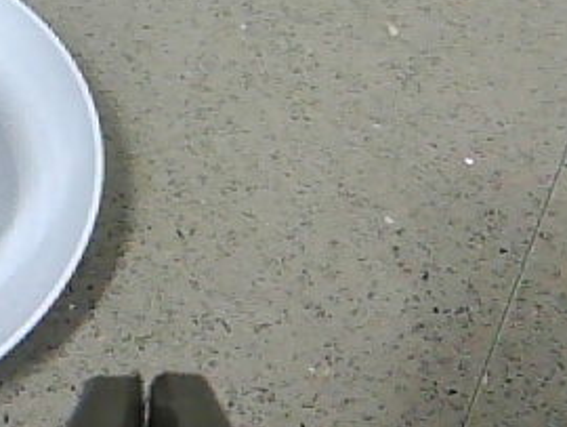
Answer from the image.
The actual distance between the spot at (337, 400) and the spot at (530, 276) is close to 100 mm.
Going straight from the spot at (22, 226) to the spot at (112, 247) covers 34 mm.
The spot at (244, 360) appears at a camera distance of 364 mm.
